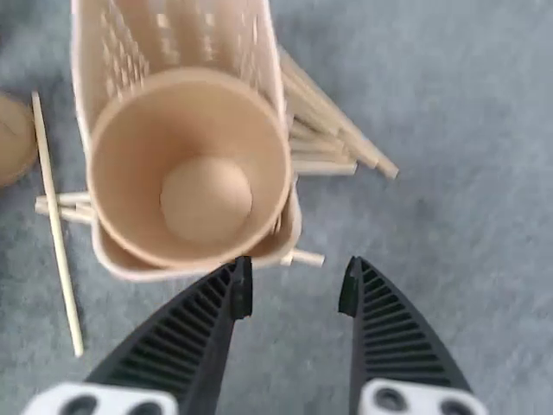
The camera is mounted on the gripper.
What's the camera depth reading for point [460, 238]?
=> 33 cm.
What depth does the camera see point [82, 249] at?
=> 29 cm.
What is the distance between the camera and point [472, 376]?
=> 32 cm.
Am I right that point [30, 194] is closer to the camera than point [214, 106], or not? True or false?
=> False.
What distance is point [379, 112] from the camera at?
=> 33 cm.
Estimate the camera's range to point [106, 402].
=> 7 cm.
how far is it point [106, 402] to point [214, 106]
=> 12 cm.
